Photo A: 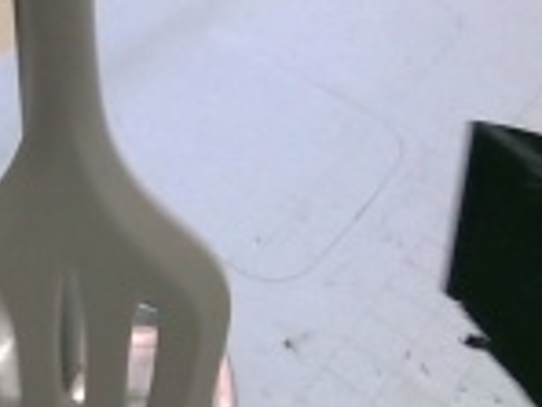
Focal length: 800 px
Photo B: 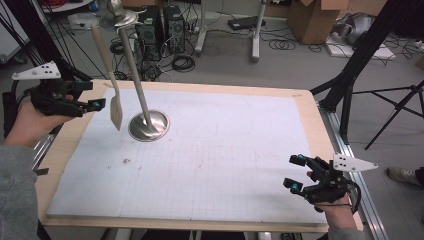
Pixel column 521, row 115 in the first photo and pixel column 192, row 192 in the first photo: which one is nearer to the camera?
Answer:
pixel column 192, row 192 in the first photo
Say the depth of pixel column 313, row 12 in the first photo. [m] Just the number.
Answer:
0.547
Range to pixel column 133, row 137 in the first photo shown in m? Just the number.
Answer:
0.443
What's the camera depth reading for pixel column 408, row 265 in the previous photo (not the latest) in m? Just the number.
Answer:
0.419
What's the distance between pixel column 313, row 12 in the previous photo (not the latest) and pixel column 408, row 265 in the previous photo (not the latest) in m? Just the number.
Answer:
0.206
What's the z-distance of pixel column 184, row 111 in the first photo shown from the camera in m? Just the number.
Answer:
0.463
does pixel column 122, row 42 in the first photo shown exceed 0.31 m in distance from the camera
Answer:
yep
